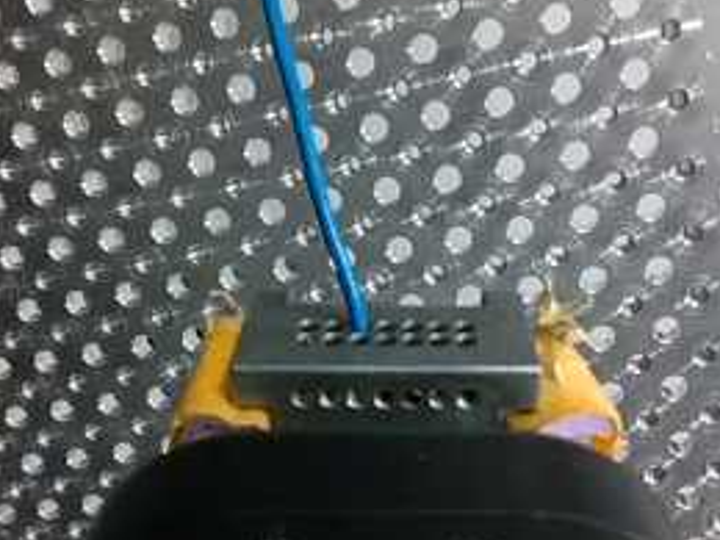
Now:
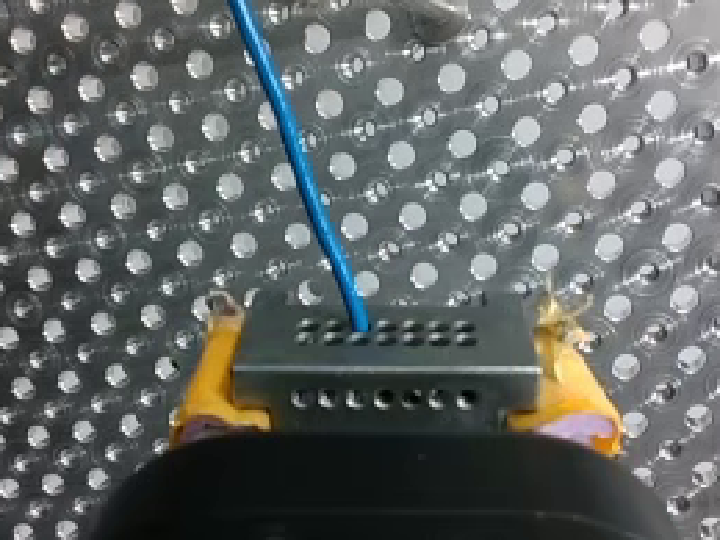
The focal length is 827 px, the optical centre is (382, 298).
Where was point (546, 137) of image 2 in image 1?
[519, 108]
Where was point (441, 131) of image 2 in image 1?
[414, 103]
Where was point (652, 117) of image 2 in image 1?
[625, 86]
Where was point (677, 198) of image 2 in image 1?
[651, 168]
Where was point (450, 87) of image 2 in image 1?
[422, 58]
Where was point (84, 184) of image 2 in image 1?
[55, 161]
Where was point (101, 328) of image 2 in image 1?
[75, 307]
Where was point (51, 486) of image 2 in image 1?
[29, 466]
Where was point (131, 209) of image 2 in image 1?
[103, 186]
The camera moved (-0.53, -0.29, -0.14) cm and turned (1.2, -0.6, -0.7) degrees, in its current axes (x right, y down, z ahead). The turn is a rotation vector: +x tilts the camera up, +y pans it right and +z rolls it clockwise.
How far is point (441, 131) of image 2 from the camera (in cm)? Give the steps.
Same point in image 1: (414, 103)
Lens distortion: small
Corrected for the turn = (414, 103) rotated by (-1.2, 0.6, 0.7) degrees = (425, 122)
Shift in x = 425 - 441 = -16 px
Pixels from centre = 425 - 382 = 43 px
Depth = (focal length * move right - pixels from centre * move ahead) / shift = (827 * (-0.53) - 43 * (-0.14)) / (-16) = (-438.31 - (-6.02)) / (-16) = -432.29 / (-16) = 27.0 cm
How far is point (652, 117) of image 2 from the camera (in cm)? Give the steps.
Same point in image 1: (625, 86)
Lens distortion: small
Corrected for the turn = (625, 86) rotated by (-1.2, 0.6, 0.7) degrees = (636, 107)
Shift in x = 636 - 652 = -16 px
Pixels from centre = 636 - 382 = 254 px
Depth = (focal length * move right - pixels from centre * move ahead) / shift = (827 * (-0.53) - 254 * (-0.14)) / (-16) = (-438.31 - (-35.56)) / (-16) = -402.75 / (-16) = 25.2 cm
